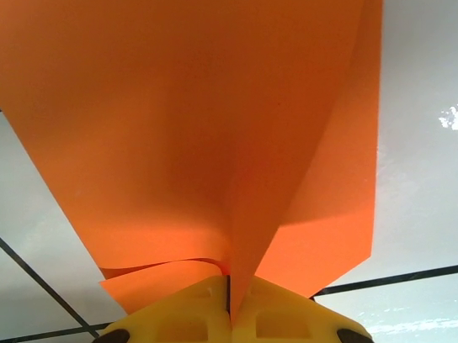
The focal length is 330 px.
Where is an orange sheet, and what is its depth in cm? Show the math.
Location: (170, 96)
Opposite edges: (20, 138), (375, 138)
Size in the image = 375 - 20 = 355 px
Real size: about 9.8 cm
Depth = focal length * real size / size in the image = 330 * 9.8 / 355 = 9.1 cm
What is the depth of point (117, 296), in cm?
13.1
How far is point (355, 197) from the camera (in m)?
0.096
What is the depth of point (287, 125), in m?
0.087
